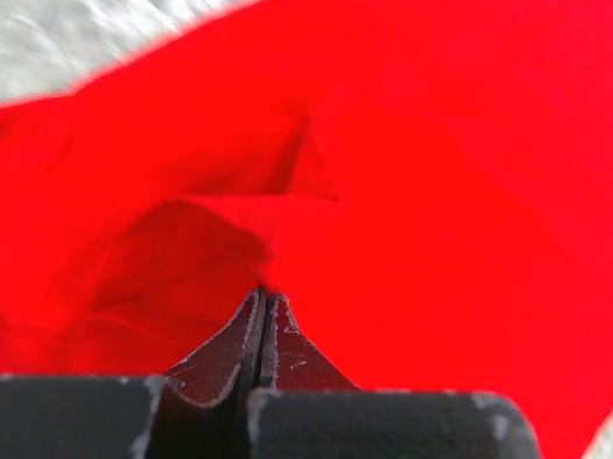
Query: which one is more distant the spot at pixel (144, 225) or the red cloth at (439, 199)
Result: the red cloth at (439, 199)
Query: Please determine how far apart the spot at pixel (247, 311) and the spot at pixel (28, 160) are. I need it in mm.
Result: roughly 131 millimeters
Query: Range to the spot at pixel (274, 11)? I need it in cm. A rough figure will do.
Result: roughly 25 centimeters
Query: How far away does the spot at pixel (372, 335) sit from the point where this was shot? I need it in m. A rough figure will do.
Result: roughly 0.25 meters
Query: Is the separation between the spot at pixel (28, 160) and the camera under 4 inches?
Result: no
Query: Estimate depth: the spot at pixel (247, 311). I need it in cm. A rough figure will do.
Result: roughly 12 centimeters
